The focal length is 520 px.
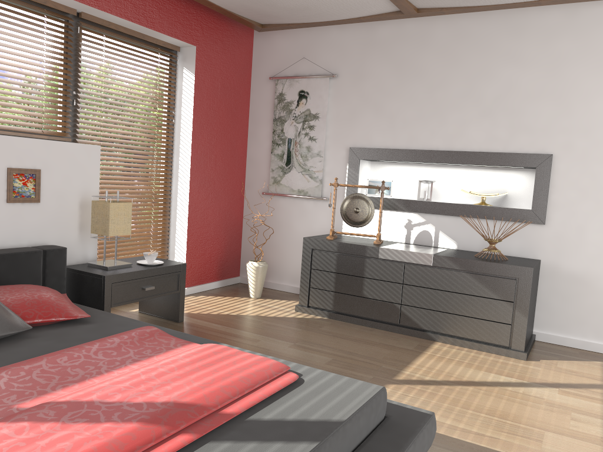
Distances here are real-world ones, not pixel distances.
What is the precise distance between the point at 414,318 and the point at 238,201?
7.00 ft

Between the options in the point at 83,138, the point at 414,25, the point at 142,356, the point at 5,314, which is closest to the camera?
the point at 142,356

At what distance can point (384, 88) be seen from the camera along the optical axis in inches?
172

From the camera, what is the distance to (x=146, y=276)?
3.37 metres

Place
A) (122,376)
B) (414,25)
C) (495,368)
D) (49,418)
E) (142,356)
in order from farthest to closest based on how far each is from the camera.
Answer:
(414,25) → (495,368) → (142,356) → (122,376) → (49,418)

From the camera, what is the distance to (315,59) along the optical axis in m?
4.68

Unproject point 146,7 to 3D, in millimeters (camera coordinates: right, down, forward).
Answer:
(-1135, -1606, 3834)

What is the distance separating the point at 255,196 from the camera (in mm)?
5066

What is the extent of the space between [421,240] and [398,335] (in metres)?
0.89

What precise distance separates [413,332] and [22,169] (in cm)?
275

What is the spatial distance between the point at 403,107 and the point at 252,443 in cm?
337

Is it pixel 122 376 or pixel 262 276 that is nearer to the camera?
pixel 122 376

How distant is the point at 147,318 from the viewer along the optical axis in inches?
148

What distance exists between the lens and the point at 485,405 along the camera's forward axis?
2.64 m

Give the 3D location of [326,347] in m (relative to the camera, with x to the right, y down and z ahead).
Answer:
(0.16, 0.78, 3.37)

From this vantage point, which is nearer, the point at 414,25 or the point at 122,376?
the point at 122,376

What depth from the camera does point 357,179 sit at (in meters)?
4.51

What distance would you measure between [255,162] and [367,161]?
1.11 metres

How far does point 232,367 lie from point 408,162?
2.89 m

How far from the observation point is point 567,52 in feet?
12.1

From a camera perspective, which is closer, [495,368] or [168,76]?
[495,368]

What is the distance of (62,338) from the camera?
2276 millimetres

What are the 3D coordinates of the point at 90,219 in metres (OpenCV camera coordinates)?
(-1.41, -0.04, 3.48)
